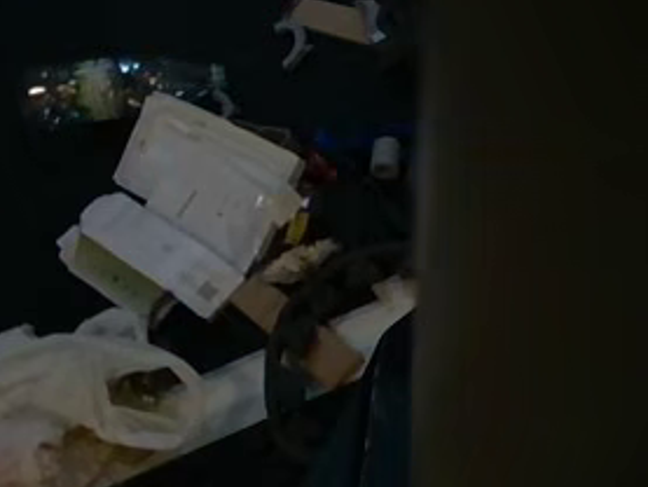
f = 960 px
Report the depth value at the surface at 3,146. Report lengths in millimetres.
About 830 mm
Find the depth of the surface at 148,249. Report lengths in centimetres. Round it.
About 72 cm
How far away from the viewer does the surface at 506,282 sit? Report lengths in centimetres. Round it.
About 8 cm
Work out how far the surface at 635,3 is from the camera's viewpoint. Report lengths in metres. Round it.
About 0.09 m
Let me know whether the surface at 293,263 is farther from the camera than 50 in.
No
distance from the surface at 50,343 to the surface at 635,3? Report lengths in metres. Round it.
About 0.61 m
